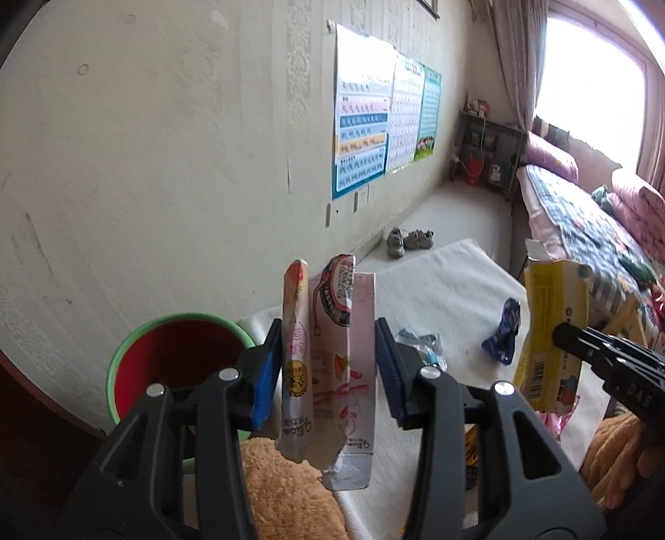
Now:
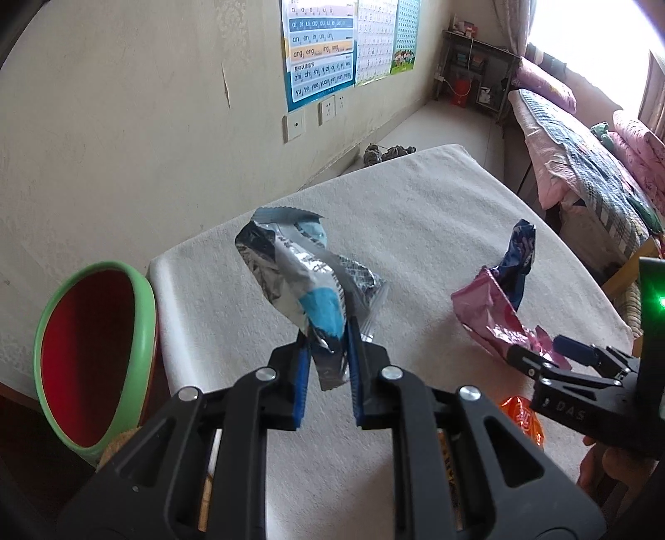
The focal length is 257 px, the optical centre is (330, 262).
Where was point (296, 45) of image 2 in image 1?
[343, 140]
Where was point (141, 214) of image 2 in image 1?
[208, 274]
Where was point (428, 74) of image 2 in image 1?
[445, 156]
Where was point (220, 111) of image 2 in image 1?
[282, 196]
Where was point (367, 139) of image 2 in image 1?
[390, 223]
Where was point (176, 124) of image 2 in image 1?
[248, 203]
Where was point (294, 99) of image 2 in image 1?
[337, 188]
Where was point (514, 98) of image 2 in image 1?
[521, 176]
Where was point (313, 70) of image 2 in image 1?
[354, 163]
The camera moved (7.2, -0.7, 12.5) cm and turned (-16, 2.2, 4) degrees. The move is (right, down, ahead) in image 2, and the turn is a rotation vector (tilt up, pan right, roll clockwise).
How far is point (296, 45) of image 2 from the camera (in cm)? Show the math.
Same point in image 1: (343, 140)
Lens distortion: too large to triangulate
Depth by eye ≈ 49.6 cm
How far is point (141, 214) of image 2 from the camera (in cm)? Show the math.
Same point in image 1: (208, 274)
Lens distortion: too large to triangulate
Depth by eye ≈ 40.6 cm
